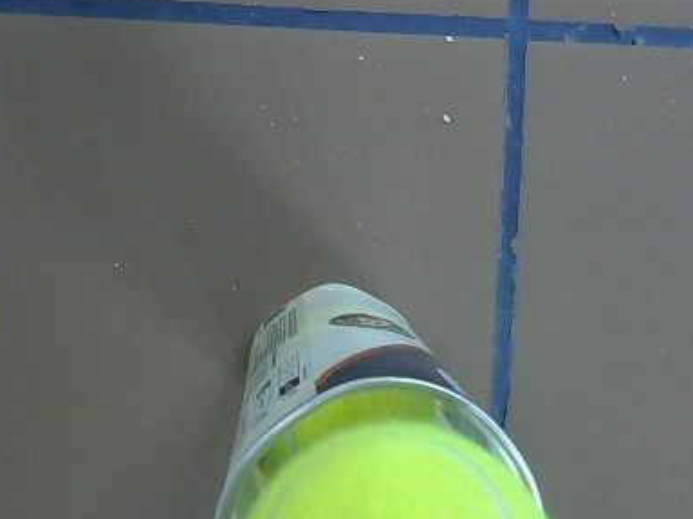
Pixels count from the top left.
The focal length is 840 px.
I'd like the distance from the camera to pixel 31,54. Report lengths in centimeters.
About 37.5 centimeters from the camera.

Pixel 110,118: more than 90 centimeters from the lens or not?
No

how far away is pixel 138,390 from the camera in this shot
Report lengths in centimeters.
The depth is 39.4 centimeters.

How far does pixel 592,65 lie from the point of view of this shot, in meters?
Maybe 0.394 meters.

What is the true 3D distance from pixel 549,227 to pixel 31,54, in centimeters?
Best guess: 25.3 centimeters.

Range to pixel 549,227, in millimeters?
Estimated at 400 millimeters.

